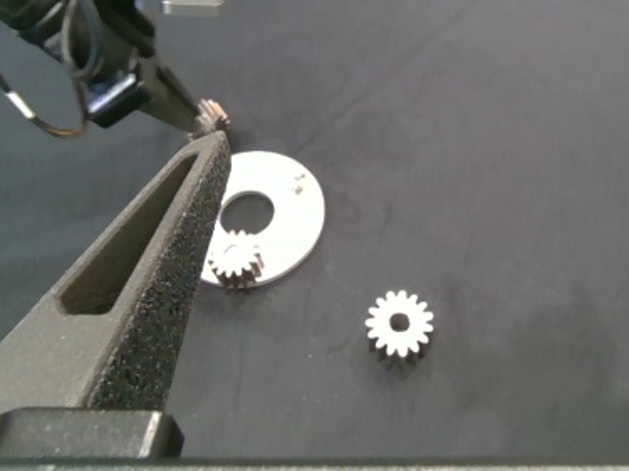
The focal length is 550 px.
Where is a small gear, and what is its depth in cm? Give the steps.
Position in the image: (398, 324)
Edge pixels: (400, 292), (400, 359)
Size in the image = 359 - 292 = 67 px
Physical size ≈ 4.9 cm
Depth = focal length × physical size / size in the image = 550 × 4.9 / 67 = 40.2 cm
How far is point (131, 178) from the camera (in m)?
0.52
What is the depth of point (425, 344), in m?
0.41
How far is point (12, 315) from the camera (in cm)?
44.7
